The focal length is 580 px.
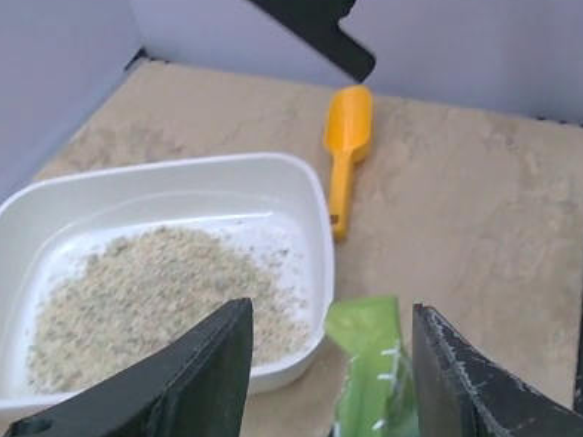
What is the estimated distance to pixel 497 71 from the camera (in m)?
0.78

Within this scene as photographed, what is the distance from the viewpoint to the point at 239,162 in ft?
2.17

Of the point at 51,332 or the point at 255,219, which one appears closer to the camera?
the point at 51,332

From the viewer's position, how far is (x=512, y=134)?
29.18 inches

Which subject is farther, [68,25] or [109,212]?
[68,25]

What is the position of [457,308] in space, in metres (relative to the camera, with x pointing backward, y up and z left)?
(-0.580, -0.093, -0.171)

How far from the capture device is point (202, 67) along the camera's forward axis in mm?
996

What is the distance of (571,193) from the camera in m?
0.66

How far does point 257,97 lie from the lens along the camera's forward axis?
86.9 centimetres

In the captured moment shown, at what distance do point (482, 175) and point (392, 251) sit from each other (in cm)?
16.5

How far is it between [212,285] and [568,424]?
0.56 m

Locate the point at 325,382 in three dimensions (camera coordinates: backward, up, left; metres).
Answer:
(-0.550, -0.156, -0.033)

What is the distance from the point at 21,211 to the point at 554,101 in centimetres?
68.7

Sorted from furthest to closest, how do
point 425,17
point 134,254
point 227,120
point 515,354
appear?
point 227,120 → point 425,17 → point 134,254 → point 515,354

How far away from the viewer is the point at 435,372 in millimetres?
99

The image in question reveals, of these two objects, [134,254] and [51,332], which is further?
[134,254]

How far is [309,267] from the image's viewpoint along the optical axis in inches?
25.07

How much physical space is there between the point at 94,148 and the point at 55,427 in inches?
31.80

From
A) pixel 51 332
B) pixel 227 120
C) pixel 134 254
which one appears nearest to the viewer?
pixel 51 332

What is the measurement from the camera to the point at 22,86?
80.9 centimetres

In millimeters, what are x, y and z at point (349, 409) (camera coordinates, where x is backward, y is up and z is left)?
(-334, -111, -34)

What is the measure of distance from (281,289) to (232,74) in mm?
424

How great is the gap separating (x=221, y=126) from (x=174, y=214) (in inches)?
7.18
